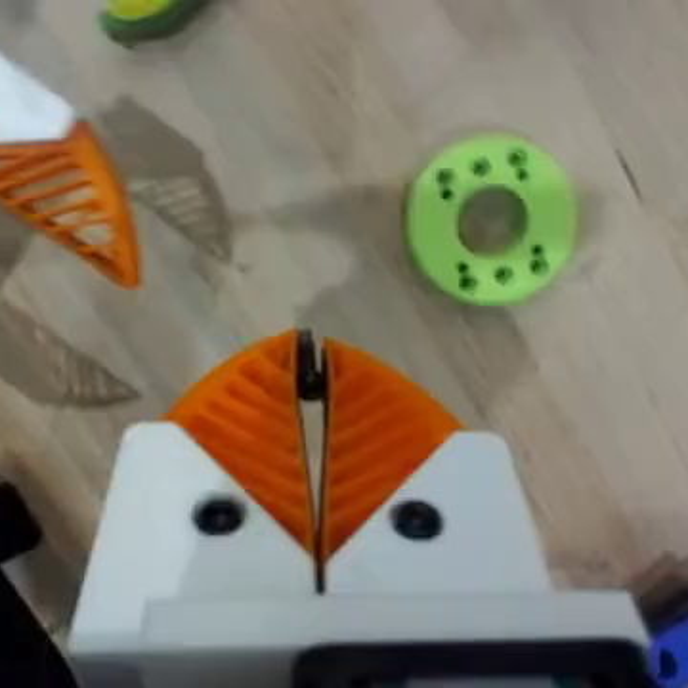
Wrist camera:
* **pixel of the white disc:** Not in the image.
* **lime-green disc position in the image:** column 492, row 216
